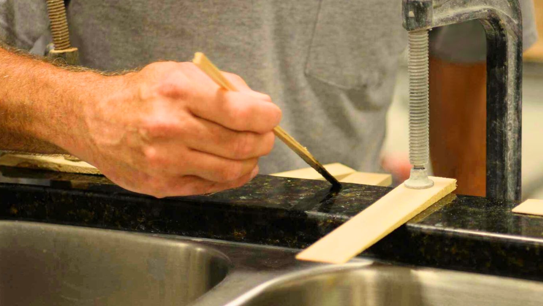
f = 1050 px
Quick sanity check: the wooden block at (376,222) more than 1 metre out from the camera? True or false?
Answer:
False.
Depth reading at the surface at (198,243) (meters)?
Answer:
Around 0.680 metres.
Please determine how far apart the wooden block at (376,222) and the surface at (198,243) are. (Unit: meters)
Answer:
Around 0.123 metres.
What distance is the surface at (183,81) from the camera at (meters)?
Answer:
Around 0.637 metres.
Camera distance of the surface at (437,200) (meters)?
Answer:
Around 0.679 metres.
